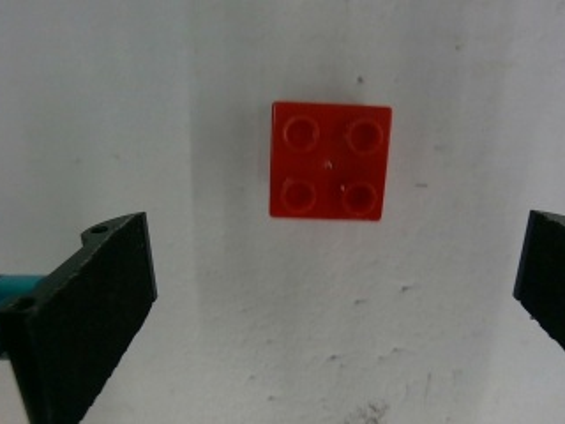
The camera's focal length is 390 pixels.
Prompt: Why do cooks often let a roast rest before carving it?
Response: Resting lets the juices settle back through the meat, so fewer run out when it is cut.

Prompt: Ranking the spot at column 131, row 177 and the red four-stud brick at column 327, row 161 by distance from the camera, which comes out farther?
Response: spot at column 131, row 177

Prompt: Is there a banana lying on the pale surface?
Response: No, there isn't.

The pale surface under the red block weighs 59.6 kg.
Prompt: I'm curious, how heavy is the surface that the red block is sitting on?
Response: The surface weighs 59.6 kg.

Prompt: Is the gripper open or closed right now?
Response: The gripper is open, with its two fingers spread wide apart.

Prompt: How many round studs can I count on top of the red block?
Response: Four studs.

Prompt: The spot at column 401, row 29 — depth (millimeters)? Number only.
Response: 130

